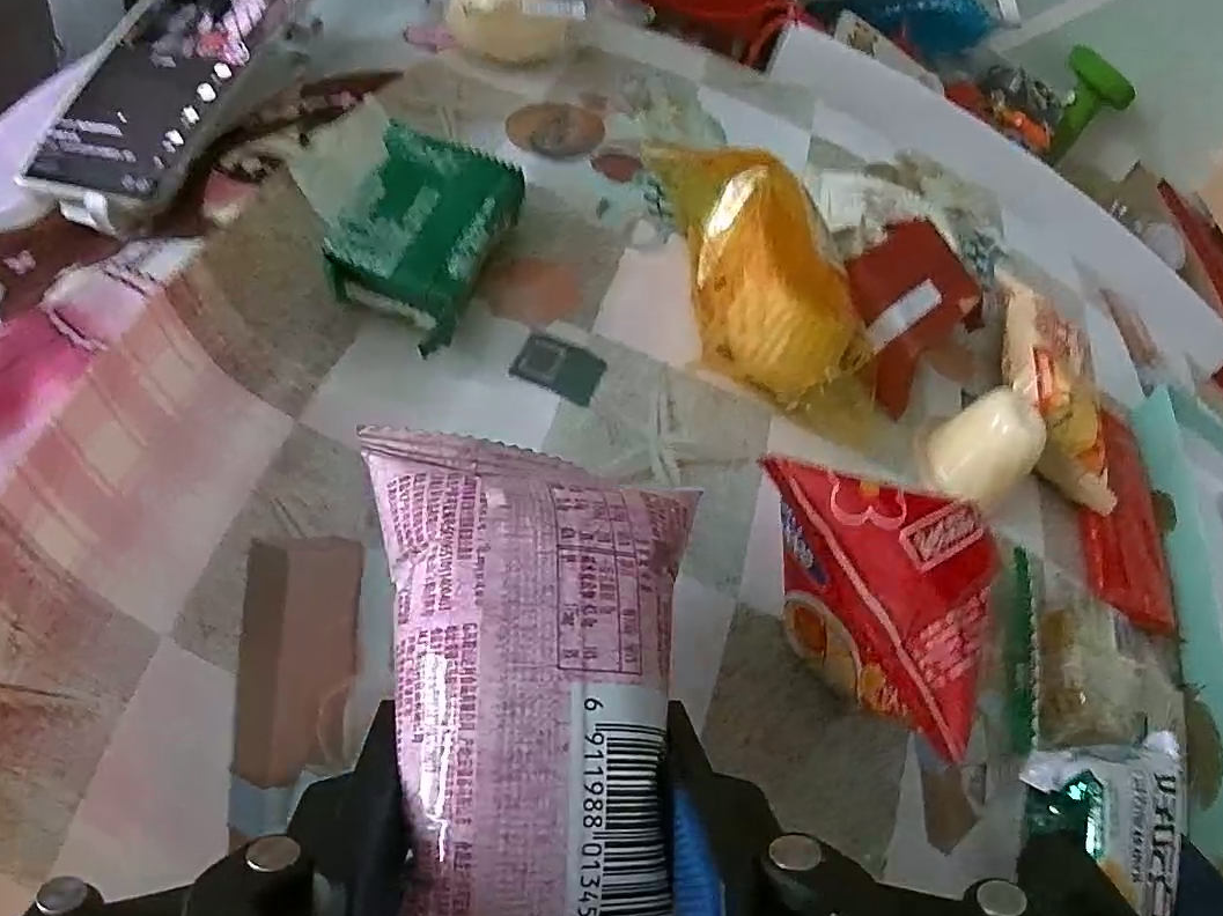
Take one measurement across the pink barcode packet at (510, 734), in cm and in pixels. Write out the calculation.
True span ≈ 4.0 cm
Edges: (398, 739), (666, 728)
Apparent span = √((666 - 398)² + (739 - 728)²) = 268 px
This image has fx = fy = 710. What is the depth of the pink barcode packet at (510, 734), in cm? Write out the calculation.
Depth = focal length × true span / apparent span = 710 × 4.0 / 268 = 10.6 cm
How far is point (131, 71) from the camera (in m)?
0.201
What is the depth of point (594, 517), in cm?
11.7
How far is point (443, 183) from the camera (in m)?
0.195
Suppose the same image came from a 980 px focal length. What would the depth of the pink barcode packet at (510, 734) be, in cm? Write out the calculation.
Depth = focal length × true span / apparent span = 980 × 4.0 / 268 = 14.6 cm
